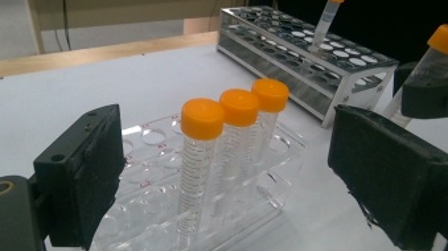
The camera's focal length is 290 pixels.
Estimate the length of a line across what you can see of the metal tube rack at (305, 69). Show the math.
Physical size ≈ 25.2 cm
Edges: (220, 34), (377, 100)
Size in the image = sqrt((377 - 220)^2 + (100 - 34)^2) = 170 px
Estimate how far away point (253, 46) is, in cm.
41.9
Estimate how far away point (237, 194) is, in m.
0.192
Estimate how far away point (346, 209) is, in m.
0.250
